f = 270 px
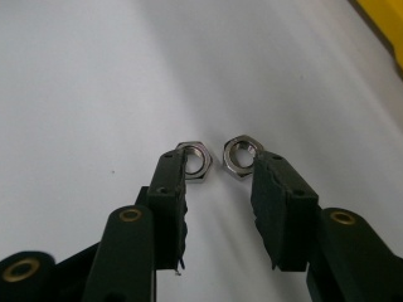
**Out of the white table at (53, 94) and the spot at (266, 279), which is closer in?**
spot at (266, 279)

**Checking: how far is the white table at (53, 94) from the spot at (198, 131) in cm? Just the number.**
9.7

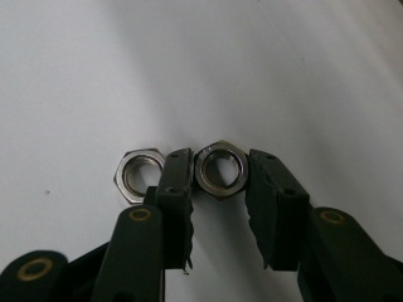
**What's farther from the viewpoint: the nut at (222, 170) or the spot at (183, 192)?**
nut at (222, 170)

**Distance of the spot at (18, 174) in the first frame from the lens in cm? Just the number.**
15.7

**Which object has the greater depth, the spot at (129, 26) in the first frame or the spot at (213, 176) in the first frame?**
spot at (129, 26) in the first frame

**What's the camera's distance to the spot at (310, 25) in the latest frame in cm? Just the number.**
13.1

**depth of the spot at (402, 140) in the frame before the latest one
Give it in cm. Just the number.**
15.8

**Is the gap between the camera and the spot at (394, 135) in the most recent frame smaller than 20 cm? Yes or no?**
Yes

